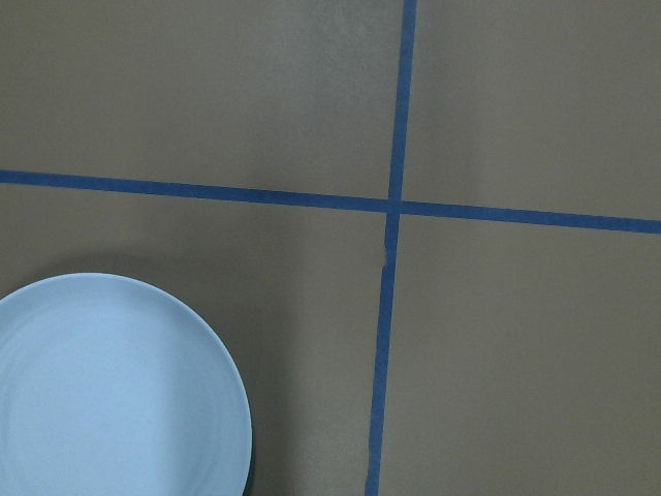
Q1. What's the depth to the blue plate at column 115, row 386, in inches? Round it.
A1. 14 in

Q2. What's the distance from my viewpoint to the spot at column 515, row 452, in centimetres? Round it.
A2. 36 cm

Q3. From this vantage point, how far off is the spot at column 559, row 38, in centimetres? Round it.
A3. 37 cm

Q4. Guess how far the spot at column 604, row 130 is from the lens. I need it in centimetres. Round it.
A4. 37 cm

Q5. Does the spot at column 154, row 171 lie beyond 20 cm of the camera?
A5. yep

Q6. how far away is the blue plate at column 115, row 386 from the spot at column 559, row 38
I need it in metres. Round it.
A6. 0.43 m

